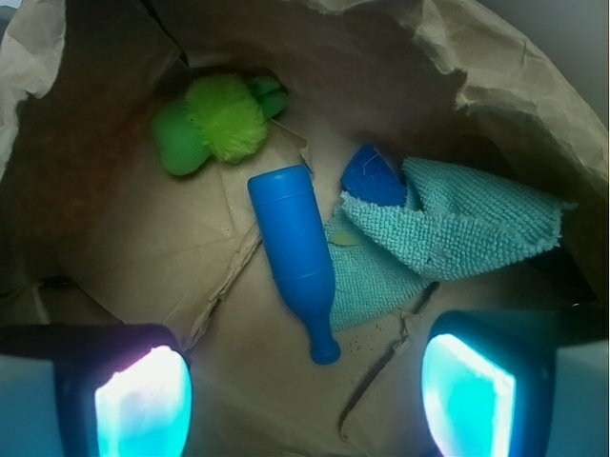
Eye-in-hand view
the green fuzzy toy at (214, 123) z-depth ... 160 mm
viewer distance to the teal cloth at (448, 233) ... 122 mm
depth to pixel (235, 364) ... 172 mm
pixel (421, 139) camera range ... 161 mm
